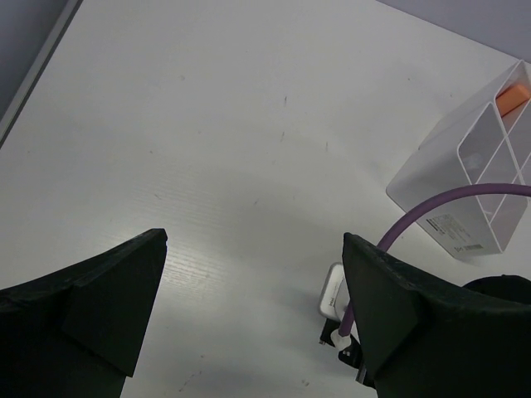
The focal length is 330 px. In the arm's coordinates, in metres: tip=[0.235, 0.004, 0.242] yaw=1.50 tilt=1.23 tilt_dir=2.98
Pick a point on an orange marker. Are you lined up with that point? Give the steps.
Orange marker: pixel (517, 94)
Spot straight below the gripper: (209, 282)
Error right in the image ≈ 0.366 m
Error up in the image ≈ 0.235 m
Image right, in the arm's axes = (cos(yaw), sin(yaw)) = (cos(1.50), sin(1.50)) = (0.071, 0.997)
Image up, in the arm's axes = (-sin(yaw), cos(yaw)) = (-0.997, 0.071)
Move = error right * image right + error up * image up = 0.366 * (0.071, 0.997) + 0.235 * (-0.997, 0.071) = (-0.208, 0.382) m
New position = tip + move = (0.235, 0.004) + (-0.208, 0.382) = (0.027, 0.386) m
Length of the move = sqrt((-0.208)^2 + 0.382^2) = 0.435 m
Lined up (within 0.02 m)? 0.435 >= 0.02, so no
